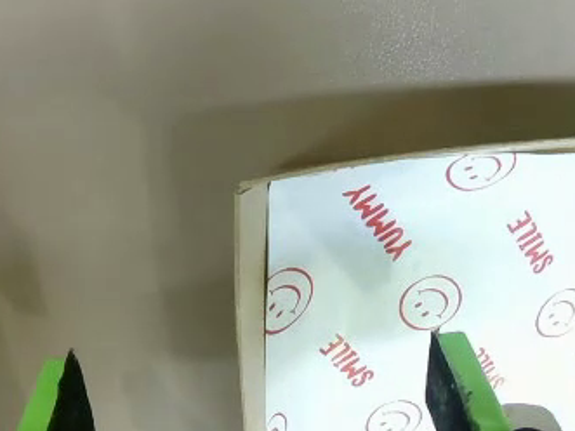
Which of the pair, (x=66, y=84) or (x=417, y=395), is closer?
(x=66, y=84)

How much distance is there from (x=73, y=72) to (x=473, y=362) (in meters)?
0.11

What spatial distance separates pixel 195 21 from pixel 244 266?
2.31 inches

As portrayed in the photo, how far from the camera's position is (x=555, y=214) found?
16.4 cm

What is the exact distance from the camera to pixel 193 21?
13.4 cm

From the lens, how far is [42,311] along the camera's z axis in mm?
159

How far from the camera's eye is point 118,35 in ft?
0.44

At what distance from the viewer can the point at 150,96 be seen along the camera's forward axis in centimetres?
13.9

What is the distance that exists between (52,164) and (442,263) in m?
0.10

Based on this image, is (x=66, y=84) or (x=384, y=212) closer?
(x=66, y=84)

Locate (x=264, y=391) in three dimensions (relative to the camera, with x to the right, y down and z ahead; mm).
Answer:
(-6, 49, 172)

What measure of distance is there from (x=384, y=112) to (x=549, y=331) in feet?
0.30

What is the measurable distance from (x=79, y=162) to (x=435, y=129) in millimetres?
87

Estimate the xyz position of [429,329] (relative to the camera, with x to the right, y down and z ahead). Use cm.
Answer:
(4.1, 3.3, 17.5)

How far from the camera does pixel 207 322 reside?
0.17 metres

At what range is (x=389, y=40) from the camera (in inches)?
5.54

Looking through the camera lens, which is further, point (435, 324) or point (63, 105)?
point (435, 324)

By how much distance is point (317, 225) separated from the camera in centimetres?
15.6

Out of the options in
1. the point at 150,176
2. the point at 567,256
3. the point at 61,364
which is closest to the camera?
the point at 61,364

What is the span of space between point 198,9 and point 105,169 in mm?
44

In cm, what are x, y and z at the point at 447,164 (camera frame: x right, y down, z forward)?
(3.9, -1.2, 15.0)

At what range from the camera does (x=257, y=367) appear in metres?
0.17

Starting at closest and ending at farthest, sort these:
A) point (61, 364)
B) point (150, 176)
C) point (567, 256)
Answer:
point (61, 364) → point (150, 176) → point (567, 256)
